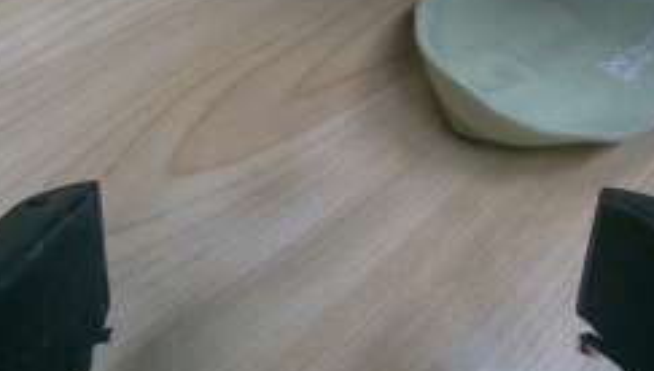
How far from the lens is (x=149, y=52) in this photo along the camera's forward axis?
0.493ft

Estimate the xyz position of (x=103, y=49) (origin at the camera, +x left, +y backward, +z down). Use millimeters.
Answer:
(58, -148, -35)

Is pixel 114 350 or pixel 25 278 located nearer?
pixel 25 278

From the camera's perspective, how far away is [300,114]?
0.15 m

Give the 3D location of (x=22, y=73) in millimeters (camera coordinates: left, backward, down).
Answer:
(74, -138, -27)

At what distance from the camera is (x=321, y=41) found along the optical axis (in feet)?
0.55

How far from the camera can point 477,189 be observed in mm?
149

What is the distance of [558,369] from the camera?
0.413ft

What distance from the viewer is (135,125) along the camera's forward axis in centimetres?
13.7

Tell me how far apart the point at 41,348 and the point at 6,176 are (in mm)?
66

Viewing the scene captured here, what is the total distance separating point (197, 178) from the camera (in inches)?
5.22

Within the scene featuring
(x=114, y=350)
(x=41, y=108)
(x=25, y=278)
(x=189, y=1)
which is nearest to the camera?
(x=25, y=278)

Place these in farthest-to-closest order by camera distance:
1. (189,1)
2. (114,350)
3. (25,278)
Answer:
(189,1) → (114,350) → (25,278)

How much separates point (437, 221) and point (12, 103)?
10.4 cm

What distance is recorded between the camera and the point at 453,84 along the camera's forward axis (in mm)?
141

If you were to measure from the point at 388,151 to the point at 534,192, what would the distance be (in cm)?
3.9

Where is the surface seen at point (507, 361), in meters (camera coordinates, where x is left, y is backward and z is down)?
(-0.038, -0.124, 0.037)

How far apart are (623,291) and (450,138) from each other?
76mm

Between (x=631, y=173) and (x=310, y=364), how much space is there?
106mm

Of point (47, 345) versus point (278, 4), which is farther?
point (278, 4)

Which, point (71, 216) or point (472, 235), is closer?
point (71, 216)

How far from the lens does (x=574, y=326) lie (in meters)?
0.13

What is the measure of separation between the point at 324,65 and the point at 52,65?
0.07 m
